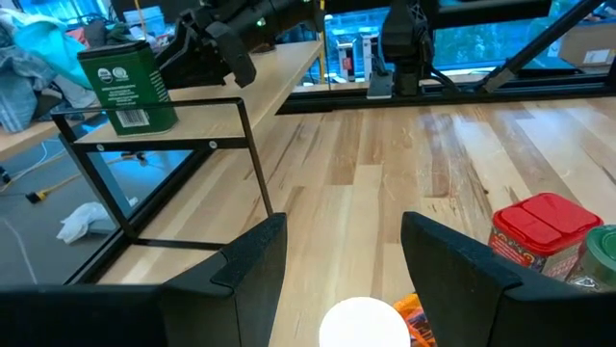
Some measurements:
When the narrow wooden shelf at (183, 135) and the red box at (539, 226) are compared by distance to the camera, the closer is the red box.
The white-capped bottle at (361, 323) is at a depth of 15.8 centimeters.
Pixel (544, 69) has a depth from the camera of 63.4 centimeters.
